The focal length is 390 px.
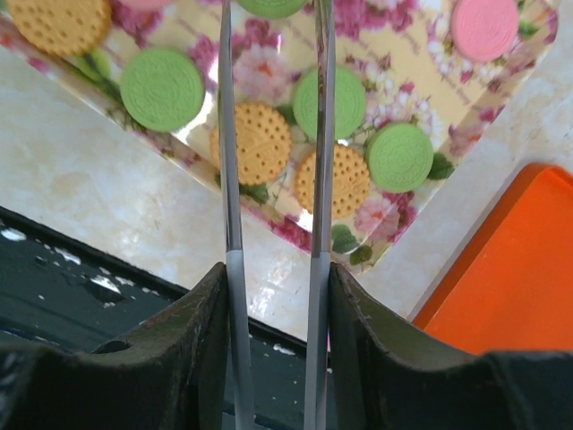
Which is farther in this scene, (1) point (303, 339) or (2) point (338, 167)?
(1) point (303, 339)

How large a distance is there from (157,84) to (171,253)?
0.104 meters

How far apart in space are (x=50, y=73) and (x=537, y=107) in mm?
302

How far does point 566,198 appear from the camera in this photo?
28.2 centimetres

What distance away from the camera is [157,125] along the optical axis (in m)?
0.217

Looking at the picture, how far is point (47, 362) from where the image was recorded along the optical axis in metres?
0.035

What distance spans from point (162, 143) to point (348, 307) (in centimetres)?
16.3

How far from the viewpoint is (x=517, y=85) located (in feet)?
0.783

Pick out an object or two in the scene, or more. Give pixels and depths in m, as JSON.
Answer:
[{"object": "floral tray", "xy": [414, 63], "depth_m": 0.238}]

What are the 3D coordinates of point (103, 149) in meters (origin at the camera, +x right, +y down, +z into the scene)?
(-0.108, -0.039, 0.229)

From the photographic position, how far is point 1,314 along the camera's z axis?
0.792 feet

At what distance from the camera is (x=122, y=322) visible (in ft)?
0.838

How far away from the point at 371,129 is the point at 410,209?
0.192 feet

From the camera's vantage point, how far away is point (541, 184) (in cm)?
27.6

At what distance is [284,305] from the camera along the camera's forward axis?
27.2cm

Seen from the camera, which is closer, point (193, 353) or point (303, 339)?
point (193, 353)

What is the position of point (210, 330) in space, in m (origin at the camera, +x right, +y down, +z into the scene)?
(-0.017, 0.026, 0.088)
